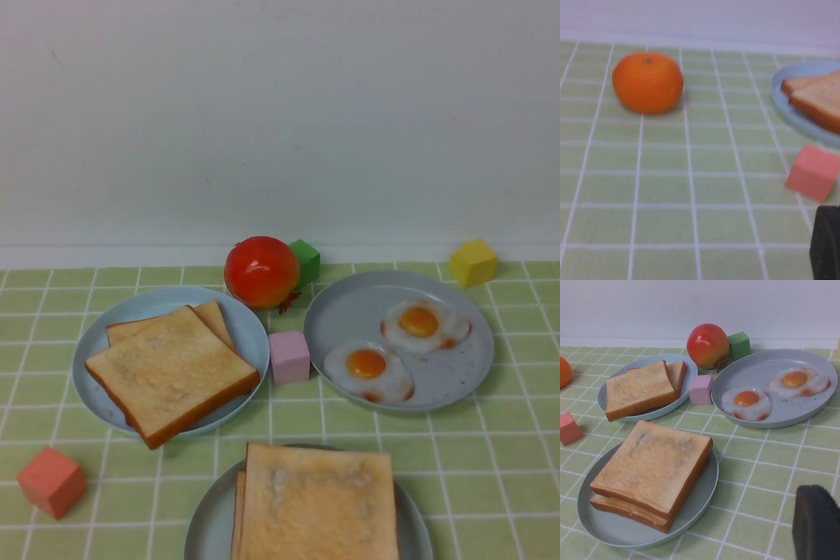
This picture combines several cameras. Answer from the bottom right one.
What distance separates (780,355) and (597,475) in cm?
35.2

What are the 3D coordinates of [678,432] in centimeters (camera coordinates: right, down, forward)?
(-2.8, 1.6, 45.5)

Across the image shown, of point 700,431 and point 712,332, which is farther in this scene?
point 712,332

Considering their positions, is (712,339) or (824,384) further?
(712,339)

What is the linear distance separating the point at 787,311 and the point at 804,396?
19.0cm

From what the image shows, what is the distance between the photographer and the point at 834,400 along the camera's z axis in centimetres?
50.4

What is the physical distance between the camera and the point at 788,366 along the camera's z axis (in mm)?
583

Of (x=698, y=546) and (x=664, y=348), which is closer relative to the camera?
(x=698, y=546)

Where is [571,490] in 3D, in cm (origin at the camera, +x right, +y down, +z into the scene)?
(-18.0, 9.9, 49.1)

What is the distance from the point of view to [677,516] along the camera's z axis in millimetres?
411

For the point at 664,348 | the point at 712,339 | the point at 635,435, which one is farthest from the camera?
the point at 664,348

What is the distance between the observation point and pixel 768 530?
375mm

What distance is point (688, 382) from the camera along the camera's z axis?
62.1 cm

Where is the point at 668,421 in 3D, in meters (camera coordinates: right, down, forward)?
(-0.050, 0.003, 0.557)

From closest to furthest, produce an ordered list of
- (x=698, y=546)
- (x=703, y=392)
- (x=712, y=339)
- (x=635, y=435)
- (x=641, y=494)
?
(x=698, y=546) → (x=641, y=494) → (x=635, y=435) → (x=703, y=392) → (x=712, y=339)

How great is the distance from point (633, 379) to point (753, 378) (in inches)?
7.96

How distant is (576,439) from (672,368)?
20.8 centimetres

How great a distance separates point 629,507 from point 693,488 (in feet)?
0.264

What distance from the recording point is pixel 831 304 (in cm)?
59.1

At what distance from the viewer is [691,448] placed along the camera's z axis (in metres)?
0.433

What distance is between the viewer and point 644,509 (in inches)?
16.16

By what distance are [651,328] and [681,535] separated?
523mm

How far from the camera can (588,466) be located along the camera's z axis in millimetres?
521
